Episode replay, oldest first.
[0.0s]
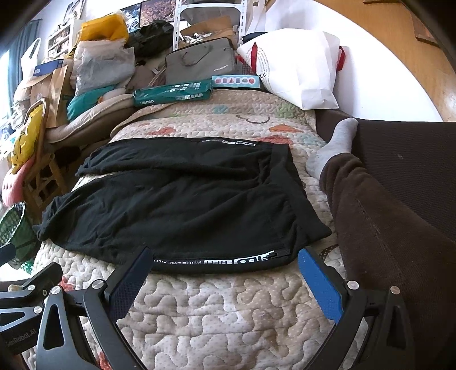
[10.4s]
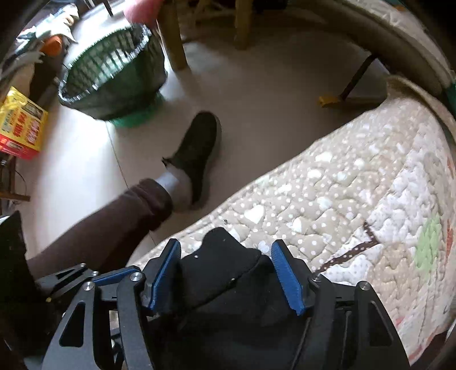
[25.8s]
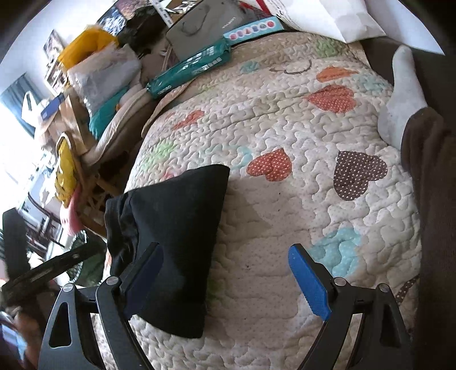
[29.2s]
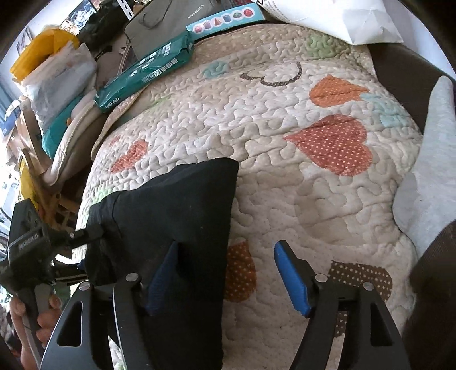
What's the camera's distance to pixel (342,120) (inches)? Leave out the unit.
6.4
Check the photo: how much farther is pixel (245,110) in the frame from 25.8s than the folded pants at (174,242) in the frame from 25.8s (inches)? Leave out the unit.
5.5
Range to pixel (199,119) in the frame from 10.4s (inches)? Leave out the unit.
15.5
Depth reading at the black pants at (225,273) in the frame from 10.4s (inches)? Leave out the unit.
3.8
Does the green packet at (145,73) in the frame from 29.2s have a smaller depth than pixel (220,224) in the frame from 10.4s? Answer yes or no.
No
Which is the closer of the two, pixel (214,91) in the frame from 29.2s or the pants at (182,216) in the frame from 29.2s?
pants at (182,216) in the frame from 29.2s
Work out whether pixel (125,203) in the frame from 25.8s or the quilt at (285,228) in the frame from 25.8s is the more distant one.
pixel (125,203) in the frame from 25.8s
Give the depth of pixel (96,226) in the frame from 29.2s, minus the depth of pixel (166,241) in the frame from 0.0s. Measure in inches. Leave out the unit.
-1.9
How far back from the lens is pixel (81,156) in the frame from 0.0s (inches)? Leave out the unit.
42.3
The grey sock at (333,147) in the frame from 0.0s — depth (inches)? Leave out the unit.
12.3
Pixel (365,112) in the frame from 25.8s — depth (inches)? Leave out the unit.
7.4
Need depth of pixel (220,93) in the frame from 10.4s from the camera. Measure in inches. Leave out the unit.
18.3
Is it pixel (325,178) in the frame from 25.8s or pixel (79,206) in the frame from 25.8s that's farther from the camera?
pixel (79,206) in the frame from 25.8s
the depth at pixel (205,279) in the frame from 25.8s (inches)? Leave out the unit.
6.1
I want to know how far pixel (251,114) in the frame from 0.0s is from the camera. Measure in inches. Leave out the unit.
22.9
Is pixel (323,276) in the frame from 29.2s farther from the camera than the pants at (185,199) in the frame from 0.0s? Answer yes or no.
No
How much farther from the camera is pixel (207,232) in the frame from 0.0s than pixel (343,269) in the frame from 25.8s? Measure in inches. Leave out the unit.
3.6
